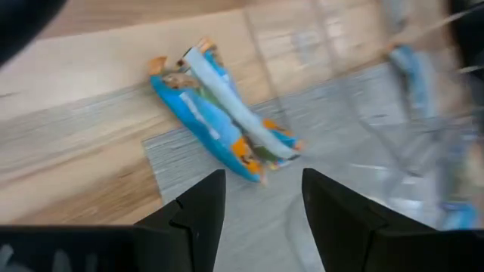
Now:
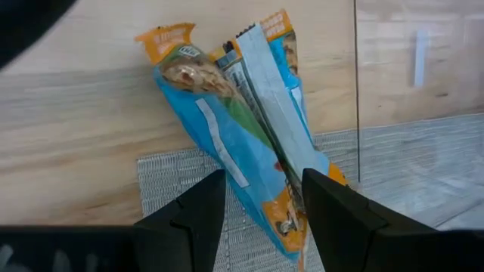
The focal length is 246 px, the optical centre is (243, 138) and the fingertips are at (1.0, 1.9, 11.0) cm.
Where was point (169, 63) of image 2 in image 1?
[164, 73]
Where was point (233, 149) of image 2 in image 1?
[207, 117]
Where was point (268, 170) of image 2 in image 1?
[229, 127]
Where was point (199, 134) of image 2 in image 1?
[183, 114]
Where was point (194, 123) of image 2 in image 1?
[179, 108]
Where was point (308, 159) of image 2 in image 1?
[251, 120]
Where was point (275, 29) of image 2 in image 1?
[204, 46]
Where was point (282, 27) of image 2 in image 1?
[207, 44]
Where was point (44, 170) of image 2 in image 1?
[86, 159]
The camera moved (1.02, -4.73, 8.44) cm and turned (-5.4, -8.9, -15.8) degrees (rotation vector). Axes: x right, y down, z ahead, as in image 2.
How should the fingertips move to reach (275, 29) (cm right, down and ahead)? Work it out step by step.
In image 1: (204, 46)
Lens distortion: small, but the parallax is too slight for a reliable depth
Depth ≈ 12.1 cm
Right of the camera = (x − centre x) × depth / focal length = (275 − 243) × 12.1 / 246 = 1.6 cm
Down from the camera = (y − centre y) × depth / focal length = (29 − 138) × 12.1 / 246 = -5.4 cm
From the fingertips = (right, down, depth) − fingertips = (1.6, -5.4, 12.1) − (1.0, 1.9, 11.0) = (0.6, -7.3, 1.1) cm
Between the fingers? no
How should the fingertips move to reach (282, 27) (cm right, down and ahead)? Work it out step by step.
In image 1: (207, 44)
Lens distortion: small
Without the rotation = (207, 44) rotated by (5.4, 8.9, 15.8) degrees = (276, 16)
Parallax in y = 16 − 27 = -11 px
Pixels from centre = 16 − 138 = -122 px
Depth = (focal length × move down − pixels from centre × move ahead) / parallax = (246 × (-4.73) − (-122) × 8.44) / (-11) = (-1163.58 − (-1029.68)) / (-11) = -133.9 / (-11) = 12.2 cm
Right of the camera = (x − centre x) × depth / focal length = (282 − 243) × 12.2 / 246 = 1.9 cm
Down from the camera = (y − centre y) × depth / focal length = (27 − 138) × 12.2 / 246 = -5.5 cm
From the fingertips = (right, down, depth) − fingertips = (1.9, -5.5, 12.2) − (1.0, 1.9, 11.0) = (0.9, -7.4, 1.2) cm
Between the fingers? no
